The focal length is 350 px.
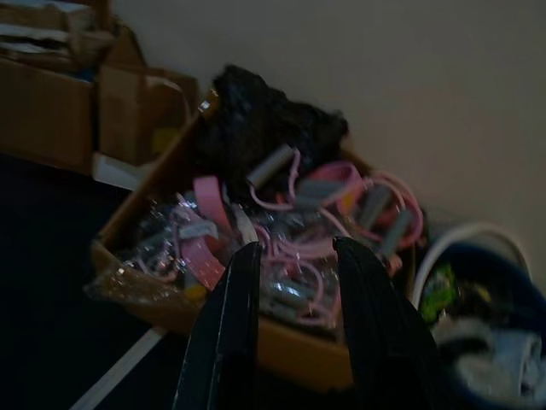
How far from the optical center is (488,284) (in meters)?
0.661

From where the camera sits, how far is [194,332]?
0.241ft

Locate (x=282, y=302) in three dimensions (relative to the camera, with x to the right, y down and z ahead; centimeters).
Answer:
(1.5, 14.4, 49.6)

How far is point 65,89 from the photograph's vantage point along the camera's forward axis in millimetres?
754

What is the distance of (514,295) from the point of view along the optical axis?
668 millimetres

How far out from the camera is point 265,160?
61.8 centimetres

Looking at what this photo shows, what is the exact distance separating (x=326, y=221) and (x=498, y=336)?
1.257ft

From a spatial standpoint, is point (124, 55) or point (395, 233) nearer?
point (395, 233)

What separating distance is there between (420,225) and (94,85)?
2.421 ft

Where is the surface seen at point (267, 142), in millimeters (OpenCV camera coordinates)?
(-9, -108, 633)

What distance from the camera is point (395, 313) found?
7.5cm

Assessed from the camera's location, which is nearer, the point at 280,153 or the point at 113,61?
the point at 280,153

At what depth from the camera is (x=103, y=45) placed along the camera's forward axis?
2.681 feet

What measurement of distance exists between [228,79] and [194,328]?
2.063 feet

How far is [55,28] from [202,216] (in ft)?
1.863

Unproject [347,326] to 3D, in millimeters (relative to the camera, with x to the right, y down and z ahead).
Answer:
(19, 32, 88)

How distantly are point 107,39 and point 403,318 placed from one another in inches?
37.31

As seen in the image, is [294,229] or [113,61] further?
[113,61]

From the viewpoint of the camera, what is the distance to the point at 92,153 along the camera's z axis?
0.856 metres

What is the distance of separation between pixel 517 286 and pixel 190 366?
78.5cm

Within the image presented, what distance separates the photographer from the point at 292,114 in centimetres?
67.2
